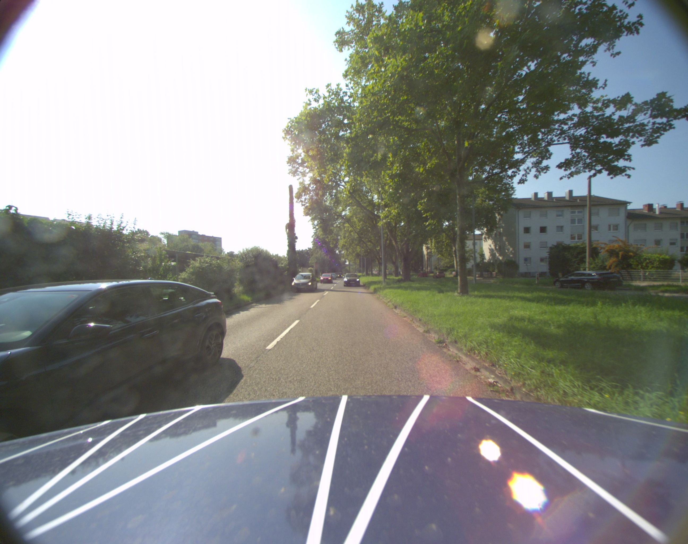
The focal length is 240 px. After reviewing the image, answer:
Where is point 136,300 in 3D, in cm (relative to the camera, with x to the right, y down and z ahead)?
(-258, 32, 298)

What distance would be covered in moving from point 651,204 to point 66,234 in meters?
74.2

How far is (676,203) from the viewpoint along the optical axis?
148 feet

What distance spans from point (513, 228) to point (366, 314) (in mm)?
48133

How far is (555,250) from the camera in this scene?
98.0 ft

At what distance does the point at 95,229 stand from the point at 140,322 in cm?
562

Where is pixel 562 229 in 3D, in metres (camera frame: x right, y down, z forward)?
(38.83, -8.01, 43.26)

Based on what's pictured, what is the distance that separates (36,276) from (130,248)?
2583mm

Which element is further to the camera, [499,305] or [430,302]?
[430,302]

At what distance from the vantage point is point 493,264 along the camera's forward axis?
4435 cm

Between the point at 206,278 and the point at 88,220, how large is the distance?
4.66 m

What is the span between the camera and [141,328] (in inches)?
113

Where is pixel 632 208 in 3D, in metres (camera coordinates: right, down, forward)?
(55.72, -12.89, 46.81)

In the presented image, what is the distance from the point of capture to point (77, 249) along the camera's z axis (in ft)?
17.8

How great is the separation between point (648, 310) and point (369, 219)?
31.0 meters

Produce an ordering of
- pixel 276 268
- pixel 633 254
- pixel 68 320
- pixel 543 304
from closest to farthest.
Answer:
pixel 68 320
pixel 543 304
pixel 276 268
pixel 633 254

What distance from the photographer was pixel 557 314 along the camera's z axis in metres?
5.81

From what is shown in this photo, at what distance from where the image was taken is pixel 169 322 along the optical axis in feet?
11.7

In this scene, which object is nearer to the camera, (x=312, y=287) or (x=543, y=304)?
(x=543, y=304)

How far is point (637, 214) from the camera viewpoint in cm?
4274

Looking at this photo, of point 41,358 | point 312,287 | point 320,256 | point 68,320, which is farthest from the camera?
point 320,256

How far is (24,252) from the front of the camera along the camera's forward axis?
4515 mm
